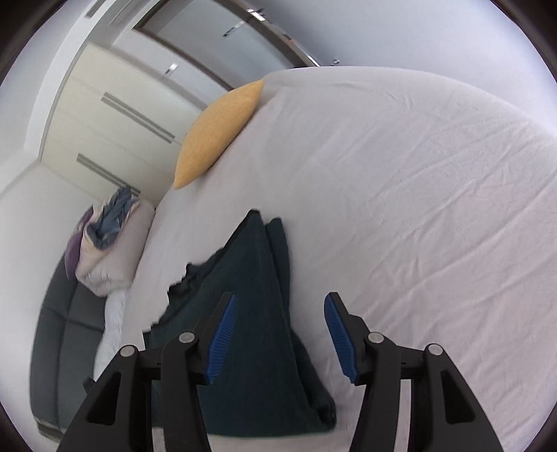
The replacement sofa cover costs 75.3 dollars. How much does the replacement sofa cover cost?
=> 75.3 dollars
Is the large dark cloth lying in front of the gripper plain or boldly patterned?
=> Plain
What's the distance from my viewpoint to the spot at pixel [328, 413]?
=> Around 11.5 cm.
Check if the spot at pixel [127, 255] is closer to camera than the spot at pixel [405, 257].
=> No.
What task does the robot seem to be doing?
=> Handling or folding laundry
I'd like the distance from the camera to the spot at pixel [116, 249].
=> It's roughly 103.6 cm from the lens.
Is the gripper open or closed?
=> Open
